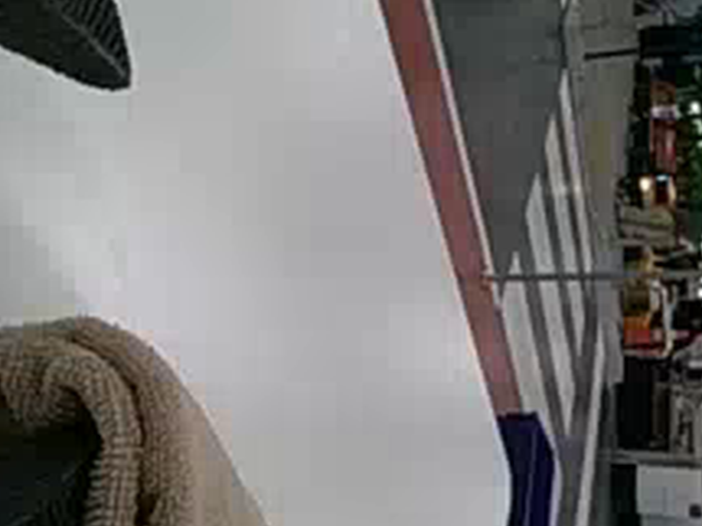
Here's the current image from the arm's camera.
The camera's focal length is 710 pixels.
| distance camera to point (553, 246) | 538.2 centimeters |
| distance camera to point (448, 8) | 335.0 centimeters |
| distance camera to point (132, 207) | 28.1 centimeters |
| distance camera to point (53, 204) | 24.8 centimeters |
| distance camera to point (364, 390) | 46.0 centimeters |
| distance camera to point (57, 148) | 24.9 centimeters |
